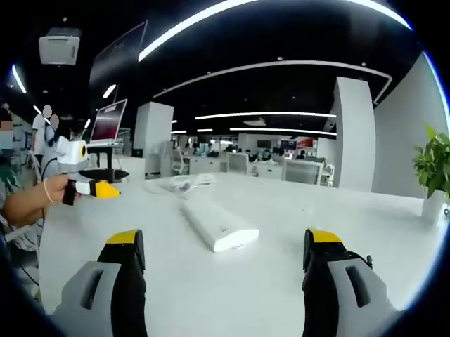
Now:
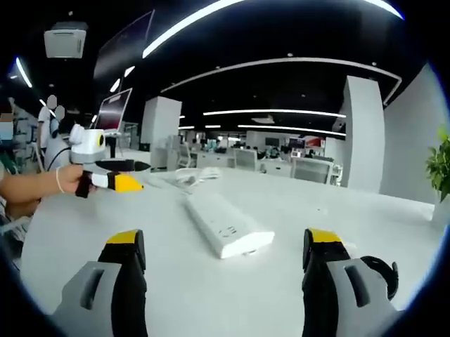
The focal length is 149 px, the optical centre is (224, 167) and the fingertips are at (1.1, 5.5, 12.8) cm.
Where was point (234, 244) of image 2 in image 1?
[223, 240]
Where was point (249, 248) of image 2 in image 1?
[237, 243]
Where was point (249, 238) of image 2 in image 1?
[238, 234]
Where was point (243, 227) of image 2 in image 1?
[233, 225]
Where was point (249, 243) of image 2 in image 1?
[238, 240]
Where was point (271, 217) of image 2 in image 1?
[262, 218]
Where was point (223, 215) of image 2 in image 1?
[217, 218]
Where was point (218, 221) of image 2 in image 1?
[212, 222]
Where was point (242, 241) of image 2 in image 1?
[231, 237]
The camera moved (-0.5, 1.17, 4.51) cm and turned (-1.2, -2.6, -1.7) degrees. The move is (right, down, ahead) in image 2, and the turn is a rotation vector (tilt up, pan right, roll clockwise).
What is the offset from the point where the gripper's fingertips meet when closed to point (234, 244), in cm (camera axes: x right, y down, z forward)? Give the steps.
Same point in image 1: (223, 240)
Lens distortion: small
Without the rotation = (223, 240) rotated by (1.2, 2.6, 1.7) degrees = (228, 236)
Shift in y = 236 - 244 = -8 px, too small to triangulate
Estimated depth ≈ 18.1 cm
Right of the camera ≈ 1.4 cm
Down from the camera ≈ 10.4 cm
Offset = (right, down, depth) - fingertips = (1.4, 10.4, 18.1) - (1.1, 5.5, 12.8) = (0.3, 4.9, 5.3) cm
Between the fingers? no
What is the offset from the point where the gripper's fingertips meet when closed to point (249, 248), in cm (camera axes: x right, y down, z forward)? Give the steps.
Same point in image 1: (237, 243)
Lens distortion: too large to triangulate
Estimated depth ≈ 19.3 cm
Right of the camera ≈ 3.7 cm
Down from the camera ≈ 11.9 cm
Offset = (right, down, depth) - fingertips = (3.7, 11.9, 19.3) - (1.1, 5.5, 12.8) = (2.6, 6.4, 6.5) cm
Between the fingers? no
